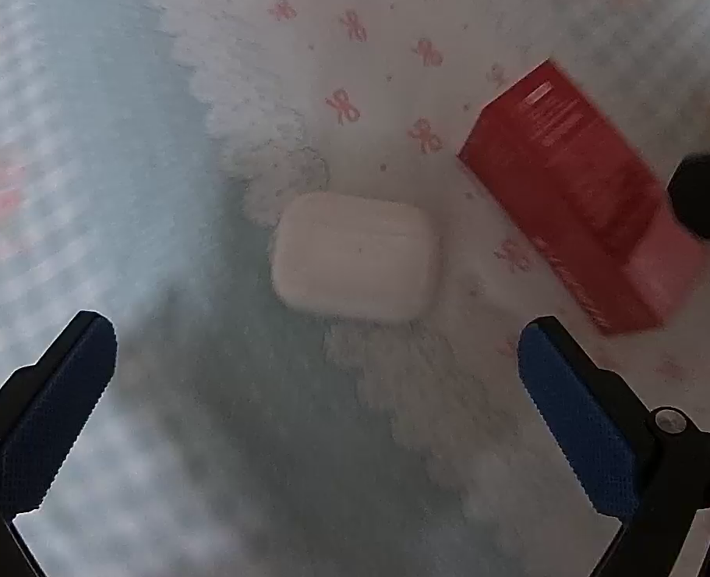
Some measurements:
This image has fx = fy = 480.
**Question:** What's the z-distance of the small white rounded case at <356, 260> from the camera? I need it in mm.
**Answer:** 176 millimeters.

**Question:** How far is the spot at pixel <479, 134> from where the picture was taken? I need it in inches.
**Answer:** Close to 6.5 inches.

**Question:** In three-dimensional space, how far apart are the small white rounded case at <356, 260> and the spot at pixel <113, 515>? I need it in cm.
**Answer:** roughly 13.7 centimeters

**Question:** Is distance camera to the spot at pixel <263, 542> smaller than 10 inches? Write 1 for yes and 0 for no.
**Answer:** 1

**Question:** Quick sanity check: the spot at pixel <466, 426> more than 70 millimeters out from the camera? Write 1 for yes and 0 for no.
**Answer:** 1

